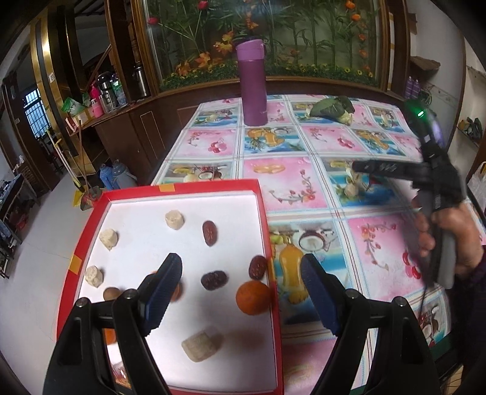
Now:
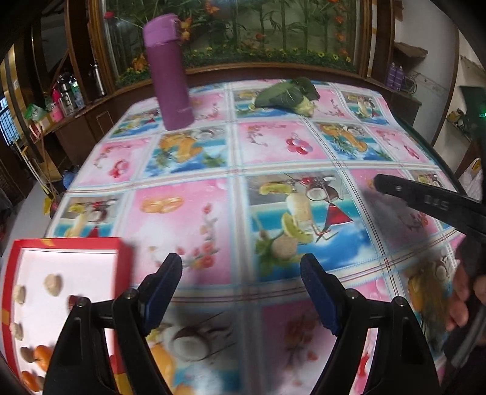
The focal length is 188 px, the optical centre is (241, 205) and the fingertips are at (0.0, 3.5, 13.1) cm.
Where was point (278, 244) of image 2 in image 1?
[348, 190]
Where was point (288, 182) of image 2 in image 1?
[345, 162]
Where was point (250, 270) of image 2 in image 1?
[336, 201]
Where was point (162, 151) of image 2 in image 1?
[252, 138]
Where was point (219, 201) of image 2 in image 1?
[308, 169]
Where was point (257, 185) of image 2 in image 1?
[327, 162]
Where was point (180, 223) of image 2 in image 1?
[287, 179]
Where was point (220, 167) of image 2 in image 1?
[302, 151]
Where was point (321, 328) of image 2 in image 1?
[378, 231]
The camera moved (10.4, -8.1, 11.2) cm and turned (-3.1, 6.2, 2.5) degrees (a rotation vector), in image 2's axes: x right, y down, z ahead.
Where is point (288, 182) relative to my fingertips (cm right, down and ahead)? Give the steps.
Match in image 1: (345, 162)
Lens distortion: too large to triangulate
Estimated depth ≈ 21.6 cm
Right of the camera = (x − centre x) × depth ÷ focal length = (288 − 241) × 21.6 ÷ 188 = 5.4 cm
Down from the camera = (y − centre y) × depth ÷ focal length = (182 − 205) × 21.6 ÷ 188 = -2.6 cm
Offset = (right, down, depth) − fingertips = (5.4, -2.6, 21.6) − (0.0, 3.5, 13.1) = (5.4, -6.1, 8.5) cm
Between the fingers? no
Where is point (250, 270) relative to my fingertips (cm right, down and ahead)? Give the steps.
Match in image 1: (336, 201)
Lens distortion: small
Without the rotation = (336, 201) rotated by (3.1, -6.2, -2.5) degrees = (311, 188)
Shift in y = 188 − 270 = -82 px
Pixels from centre = 188 − 205 = -17 px
Depth = (focal length × move down − pixels from centre × move ahead) ÷ shift = (188 × (-8.1) − (-17) × 11.2) ÷ (-82) = (-1522.8 − (-190.4)) ÷ (-82) = -1332.4 ÷ (-82) = 16.2 cm
Right of the camera ≈ 0.9 cm
Down from the camera ≈ 5.8 cm
Offset = (right, down, depth) − fingertips = (0.9, 5.8, 16.2) − (0.0, 3.5, 13.1) = (0.9, 2.3, 3.1) cm
Between the fingers? no
